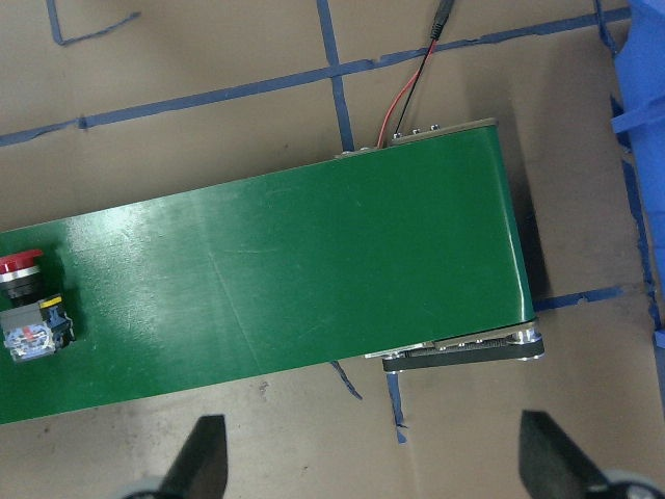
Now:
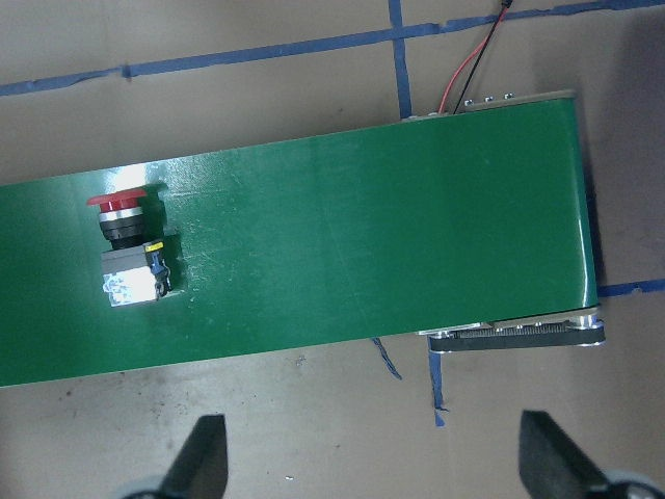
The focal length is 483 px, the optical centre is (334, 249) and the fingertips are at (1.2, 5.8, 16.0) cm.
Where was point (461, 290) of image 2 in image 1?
[400, 314]
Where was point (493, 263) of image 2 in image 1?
[428, 287]
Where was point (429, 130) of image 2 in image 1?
[356, 166]
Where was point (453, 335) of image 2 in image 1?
[403, 355]
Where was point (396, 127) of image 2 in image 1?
[323, 165]
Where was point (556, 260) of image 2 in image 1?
[489, 281]
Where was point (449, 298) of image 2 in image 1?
[389, 322]
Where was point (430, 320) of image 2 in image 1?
[374, 344]
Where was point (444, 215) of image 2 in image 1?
[376, 246]
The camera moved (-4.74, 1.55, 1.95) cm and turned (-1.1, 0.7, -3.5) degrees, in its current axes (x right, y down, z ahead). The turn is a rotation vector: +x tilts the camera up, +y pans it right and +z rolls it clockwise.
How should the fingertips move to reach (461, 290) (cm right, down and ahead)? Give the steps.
Same point in image 1: (400, 314)
Lens distortion: small
Corrected for the turn = (400, 314) rotated by (1.1, -0.7, 3.5) degrees = (390, 308)
Shift in x = 390 - 461 = -71 px
Pixels from centre = 390 - 334 = 56 px
Depth = (focal length · move right - pixels from centre · move ahead) / shift = (483 · (-4.74) - 56 · 1.95) / (-71) = (-2289.42 - 109.2) / (-71) = -2398.62 / (-71) = 33.8 cm
Right of the camera = (x - centre x) · depth / focal length = (461 - 334) · 33.8 / 483 = 8.9 cm
Down from the camera = (y - centre y) · depth / focal length = (290 - 249) · 33.8 / 483 = 2.9 cm
From the fingertips = (right, down, depth) - fingertips = (8.9, 2.9, 33.8) - (1.2, 5.8, 16.0) = (7.7, -2.9, 17.8) cm
Is that point where the fingertips would close? no
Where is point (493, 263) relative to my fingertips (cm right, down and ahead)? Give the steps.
Same point in image 1: (428, 287)
Lens distortion: small
Corrected for the turn = (428, 287) rotated by (1.1, -0.7, 3.5) degrees = (420, 283)
Shift in x = 420 - 493 = -73 px
Pixels from centre = 420 - 334 = 86 px
Depth = (focal length · move right - pixels from centre · move ahead) / shift = (483 · (-4.74) - 86 · 1.95) / (-73) = (-2289.42 - 167.7) / (-73) = -2457.12 / (-73) = 33.7 cm
Right of the camera = (x - centre x) · depth / focal length = (493 - 334) · 33.7 / 483 = 11.1 cm
Down from the camera = (y - centre y) · depth / focal length = (263 - 249) · 33.7 / 483 = 1.0 cm
From the fingertips = (right, down, depth) - fingertips = (11.1, 1.0, 33.7) - (1.2, 5.8, 16.0) = (9.9, -4.8, 17.7) cm
Is that point where the fingertips would close? no
